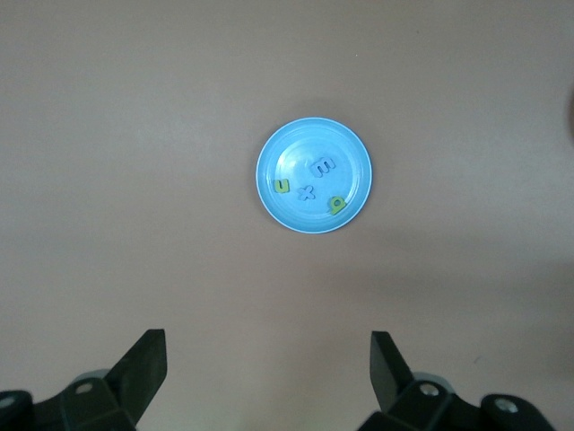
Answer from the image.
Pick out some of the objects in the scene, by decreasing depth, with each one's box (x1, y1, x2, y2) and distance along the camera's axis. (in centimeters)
1. green plastic letter: [274, 179, 290, 193]; 62.2 cm
2. blue plate: [256, 118, 372, 233]; 61.8 cm
3. green plastic letter: [329, 196, 346, 216]; 61.7 cm

